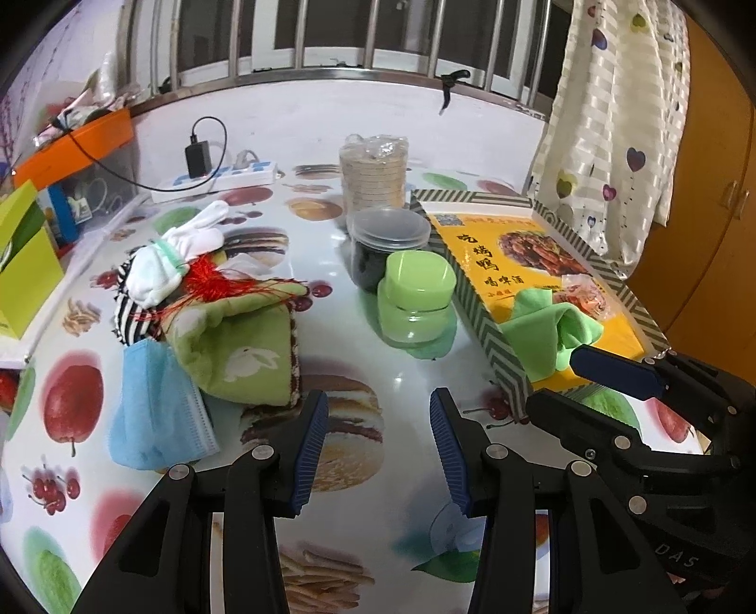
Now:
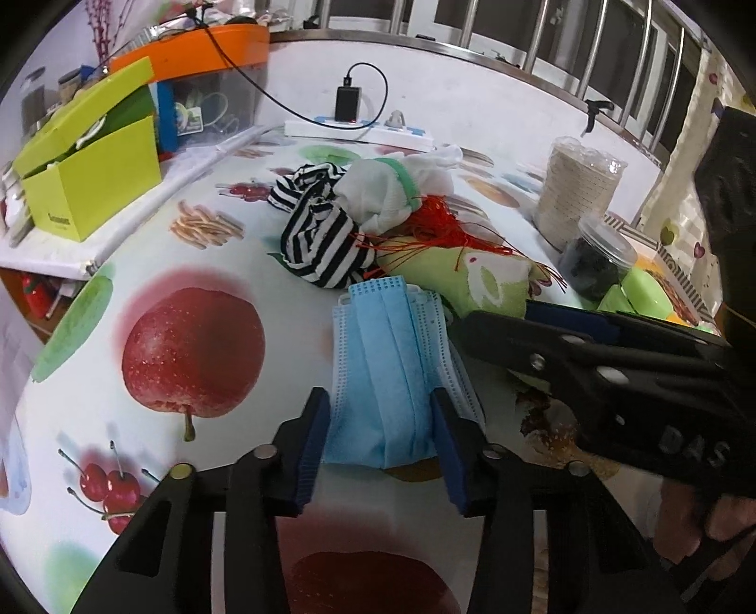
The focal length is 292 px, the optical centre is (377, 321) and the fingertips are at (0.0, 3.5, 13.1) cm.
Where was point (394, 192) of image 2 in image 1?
[159, 270]
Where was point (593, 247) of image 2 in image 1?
[361, 242]
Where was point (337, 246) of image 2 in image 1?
[124, 323]
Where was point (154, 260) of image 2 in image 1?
[54, 351]
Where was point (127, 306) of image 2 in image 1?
[43, 384]
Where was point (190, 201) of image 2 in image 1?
[74, 298]
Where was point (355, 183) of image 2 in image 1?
[134, 273]
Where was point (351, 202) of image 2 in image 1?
[130, 289]
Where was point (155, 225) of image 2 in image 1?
[57, 320]
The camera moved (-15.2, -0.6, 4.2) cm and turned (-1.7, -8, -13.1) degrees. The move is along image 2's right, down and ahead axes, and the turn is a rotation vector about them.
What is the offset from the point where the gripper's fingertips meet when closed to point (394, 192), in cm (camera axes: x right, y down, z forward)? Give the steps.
Match in image 1: (159, 270)
Lens distortion: too large to triangulate
Depth by eye ≈ 17.0 cm
Right of the camera ≈ 1.1 cm
Down from the camera ≈ -8.0 cm
Offset = (right, down, depth) − fingertips = (1.1, -8.0, 17.0) − (0.0, 3.5, 13.1) = (1.1, -11.5, 3.9) cm
Between the fingers? no
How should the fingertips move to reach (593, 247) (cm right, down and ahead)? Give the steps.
Match in image 1: (361, 242)
Lens distortion: too large to triangulate
Depth by eye ≈ 19.6 cm
Right of the camera ≈ 18.8 cm
Down from the camera ≈ -6.4 cm
Offset = (right, down, depth) − fingertips = (18.8, -6.4, 19.6) − (0.0, 3.5, 13.1) = (18.8, -9.9, 6.5) cm
Between the fingers? no
